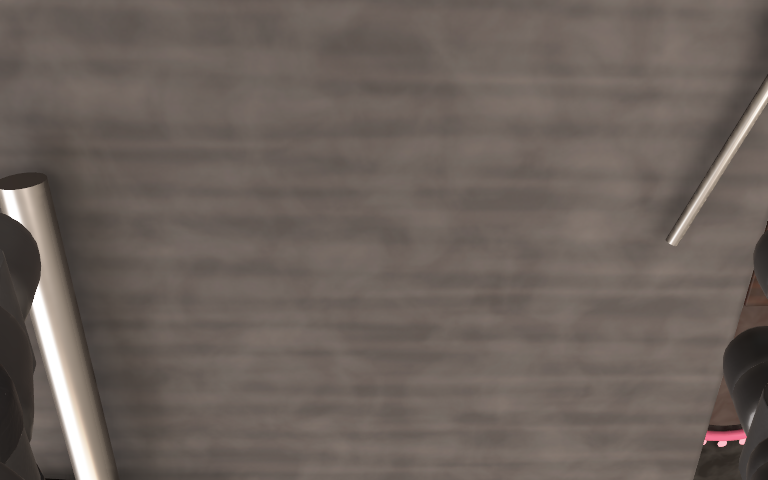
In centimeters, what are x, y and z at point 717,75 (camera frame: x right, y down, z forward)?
(19.3, -9.5, 40.8)

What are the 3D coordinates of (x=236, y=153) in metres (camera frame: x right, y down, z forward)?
(-0.089, -0.052, 0.424)

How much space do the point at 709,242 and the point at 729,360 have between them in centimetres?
32.1

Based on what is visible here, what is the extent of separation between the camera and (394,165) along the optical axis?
0.43 m

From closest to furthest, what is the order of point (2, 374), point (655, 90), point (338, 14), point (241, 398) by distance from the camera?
point (2, 374) → point (338, 14) → point (655, 90) → point (241, 398)

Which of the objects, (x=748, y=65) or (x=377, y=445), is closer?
(x=748, y=65)

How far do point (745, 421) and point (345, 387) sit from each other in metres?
0.38

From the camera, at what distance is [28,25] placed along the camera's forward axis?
38.4cm

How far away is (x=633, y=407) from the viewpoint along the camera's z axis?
20.91 inches

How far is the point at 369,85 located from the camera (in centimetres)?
40.6

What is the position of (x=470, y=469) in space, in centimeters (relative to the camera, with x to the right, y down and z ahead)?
(6.9, 18.2, 55.8)

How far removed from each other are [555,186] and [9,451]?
0.38 meters

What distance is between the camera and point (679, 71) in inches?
16.00

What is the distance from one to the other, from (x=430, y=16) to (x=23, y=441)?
0.33 meters

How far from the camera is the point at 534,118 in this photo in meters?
0.42

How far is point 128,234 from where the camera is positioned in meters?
0.45

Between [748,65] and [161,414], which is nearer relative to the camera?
[748,65]

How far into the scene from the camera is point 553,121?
0.42 meters

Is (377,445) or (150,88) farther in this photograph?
(377,445)

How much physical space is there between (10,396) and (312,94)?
326 millimetres

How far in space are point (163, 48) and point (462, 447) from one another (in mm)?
359

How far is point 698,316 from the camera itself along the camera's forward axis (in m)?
0.49

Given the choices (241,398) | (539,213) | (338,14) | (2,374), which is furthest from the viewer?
(241,398)
